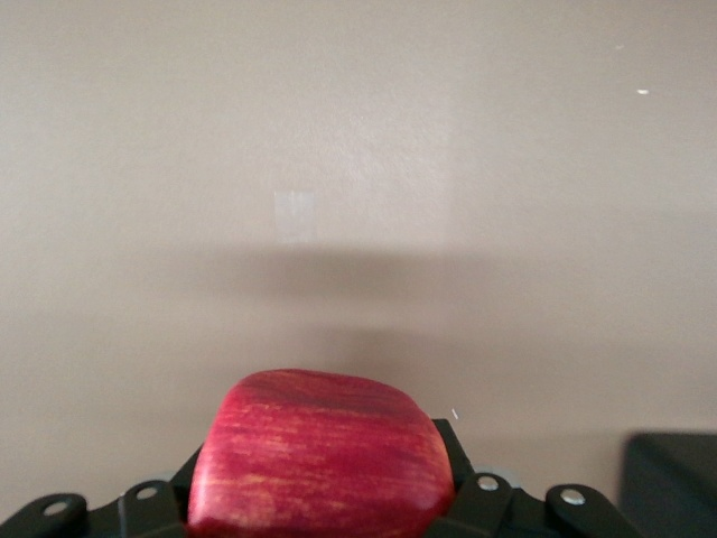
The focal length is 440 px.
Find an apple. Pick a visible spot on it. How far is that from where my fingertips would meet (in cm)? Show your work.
Where the fingertips would meet: at (334, 438), depth ≈ 16.4 cm
Apple: at (312, 454), depth ≈ 9.8 cm
Forward = object depth − fingertip depth = 9.8 − 16.4 = -6.6 cm
Right of the fingertips ≈ -0.1 cm
Down from the fingertips ≈ -2.1 cm
Straight-line distance = √(forward² + right² + down²) = √((-6.6)² + (-0.1)² + (-2.1)²) = 6.9 cm
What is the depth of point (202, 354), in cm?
27.3
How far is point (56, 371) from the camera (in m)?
0.275
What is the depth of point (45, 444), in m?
0.283
